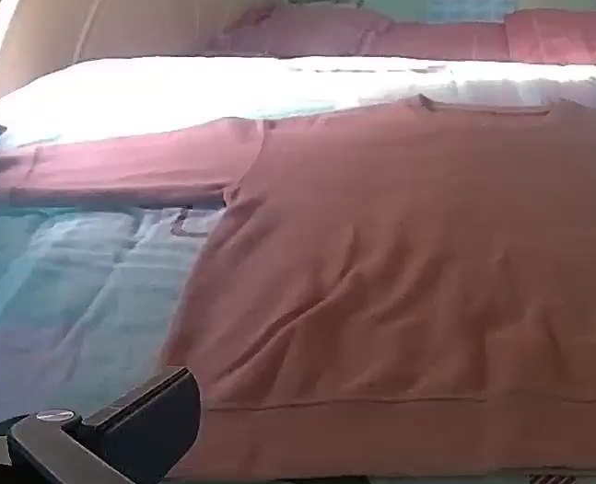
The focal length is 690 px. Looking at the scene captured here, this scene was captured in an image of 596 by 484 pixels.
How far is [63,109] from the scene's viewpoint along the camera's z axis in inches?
37.75

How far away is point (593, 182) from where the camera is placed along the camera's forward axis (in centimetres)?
64.6

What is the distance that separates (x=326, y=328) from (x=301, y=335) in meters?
0.019

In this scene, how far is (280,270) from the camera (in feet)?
1.876

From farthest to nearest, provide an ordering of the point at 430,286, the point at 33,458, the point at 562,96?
the point at 562,96 > the point at 430,286 > the point at 33,458

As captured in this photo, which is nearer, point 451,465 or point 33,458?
point 33,458

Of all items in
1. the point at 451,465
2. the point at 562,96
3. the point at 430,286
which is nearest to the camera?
the point at 451,465

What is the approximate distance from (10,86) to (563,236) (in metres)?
1.025

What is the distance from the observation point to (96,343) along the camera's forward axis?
518 millimetres

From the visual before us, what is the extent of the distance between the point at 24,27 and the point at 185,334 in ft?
3.108

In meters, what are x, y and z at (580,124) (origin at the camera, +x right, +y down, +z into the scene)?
(0.329, -0.139, 0.762)

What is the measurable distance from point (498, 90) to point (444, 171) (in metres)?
0.233

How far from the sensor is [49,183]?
2.483 ft

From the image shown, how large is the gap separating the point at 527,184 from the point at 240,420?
387mm

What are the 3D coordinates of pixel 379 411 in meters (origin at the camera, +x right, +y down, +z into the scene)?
(0.048, 0.104, 0.417)

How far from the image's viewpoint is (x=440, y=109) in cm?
82.8

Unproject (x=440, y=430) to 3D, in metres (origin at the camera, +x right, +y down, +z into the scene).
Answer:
(0.082, 0.113, 0.399)

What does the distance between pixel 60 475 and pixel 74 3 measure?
1.430m

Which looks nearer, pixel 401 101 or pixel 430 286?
pixel 430 286

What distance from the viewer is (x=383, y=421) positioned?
0.411 m

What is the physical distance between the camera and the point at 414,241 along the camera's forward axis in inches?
23.19

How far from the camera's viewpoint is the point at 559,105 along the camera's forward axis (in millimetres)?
809
